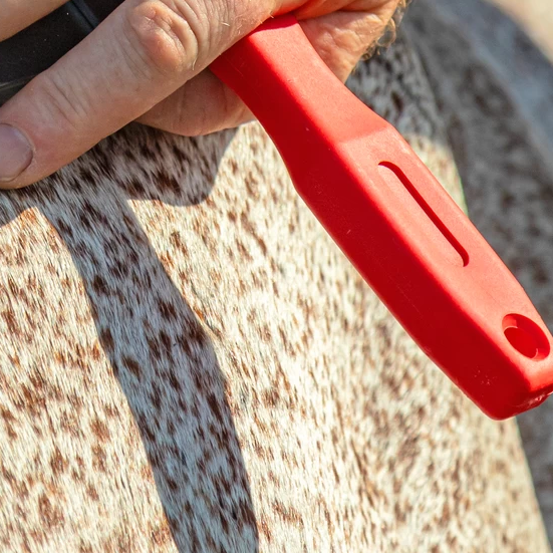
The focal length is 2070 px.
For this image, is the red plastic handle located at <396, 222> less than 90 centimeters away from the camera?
yes
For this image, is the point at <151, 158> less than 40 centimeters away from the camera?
no
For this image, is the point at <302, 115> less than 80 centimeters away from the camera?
yes
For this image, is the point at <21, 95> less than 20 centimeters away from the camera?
no
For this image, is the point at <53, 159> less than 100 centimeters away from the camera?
yes
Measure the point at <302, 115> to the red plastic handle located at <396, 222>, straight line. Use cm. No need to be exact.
4
